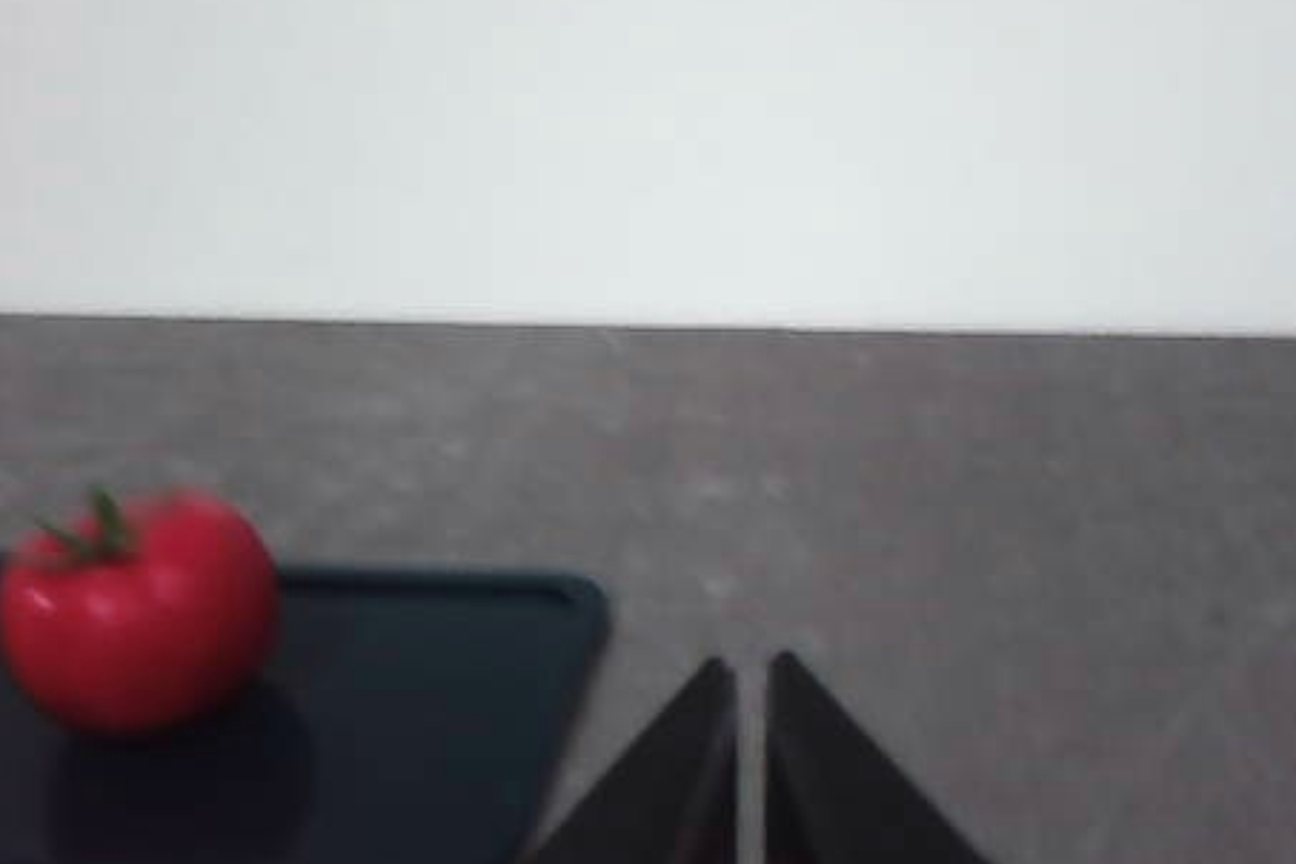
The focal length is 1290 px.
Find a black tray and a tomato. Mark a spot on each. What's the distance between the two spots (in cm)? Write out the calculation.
Black tray: at (379, 750), depth ≈ 41.0 cm
Tomato: at (133, 610), depth ≈ 38.8 cm
Gap across the image ≈ 8.3 cm
Depth gap = 41.0 − 38.8 = 2.2 cm
Straight-line distance = √(gap across the image² + depth gap²) = √(8.3² + 2.2²) = 8.6 cm
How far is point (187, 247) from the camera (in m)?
0.761
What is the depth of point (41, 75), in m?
0.728
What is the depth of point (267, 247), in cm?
75.7
